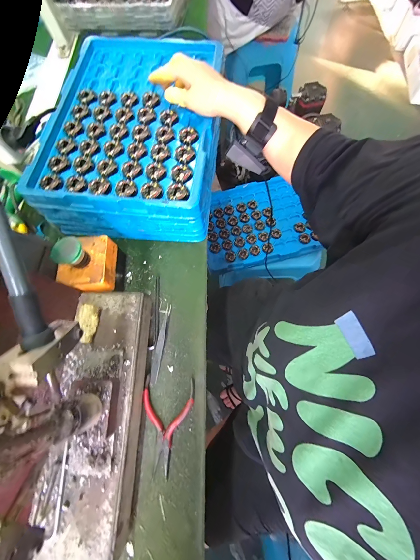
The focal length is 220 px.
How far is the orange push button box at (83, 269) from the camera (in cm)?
33.9
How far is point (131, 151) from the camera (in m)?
0.36
